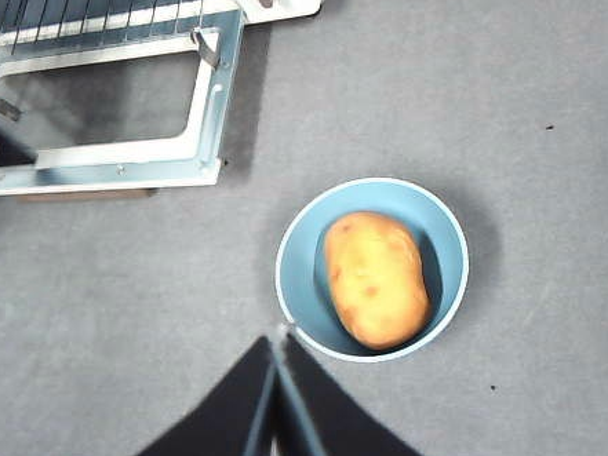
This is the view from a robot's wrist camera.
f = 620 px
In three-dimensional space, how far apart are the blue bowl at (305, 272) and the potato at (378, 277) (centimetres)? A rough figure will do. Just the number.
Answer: 7
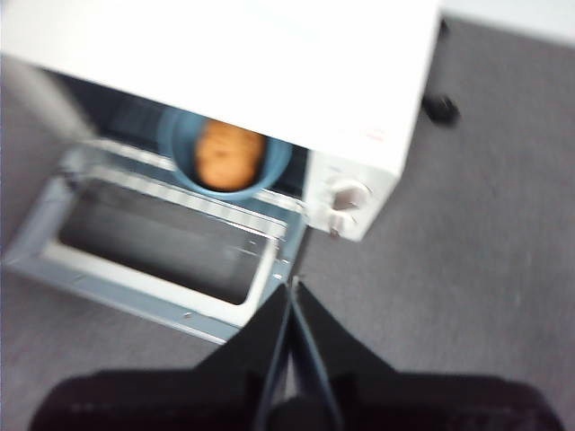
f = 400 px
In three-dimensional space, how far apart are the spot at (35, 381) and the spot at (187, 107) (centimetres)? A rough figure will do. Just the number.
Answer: 34
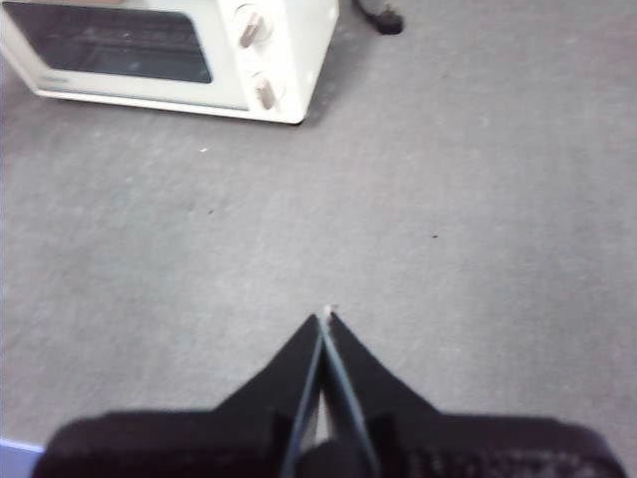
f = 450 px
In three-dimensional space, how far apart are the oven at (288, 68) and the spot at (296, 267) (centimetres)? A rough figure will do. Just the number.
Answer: 20
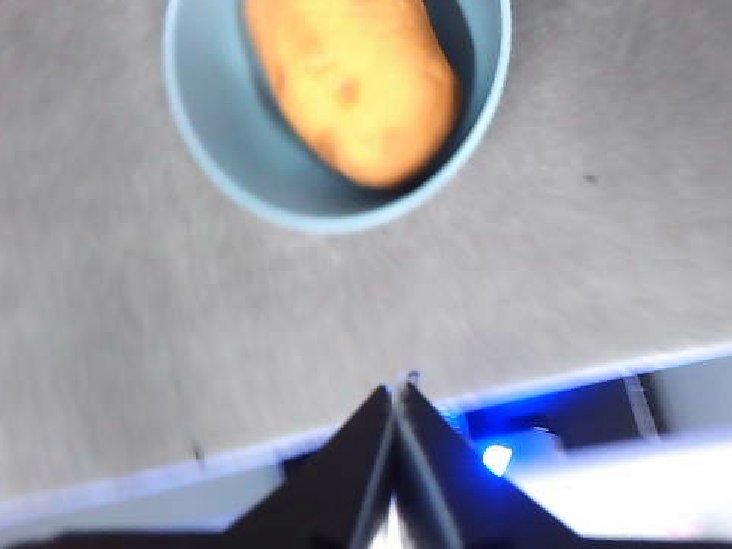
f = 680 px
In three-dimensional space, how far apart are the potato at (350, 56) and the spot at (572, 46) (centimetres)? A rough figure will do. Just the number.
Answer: 9
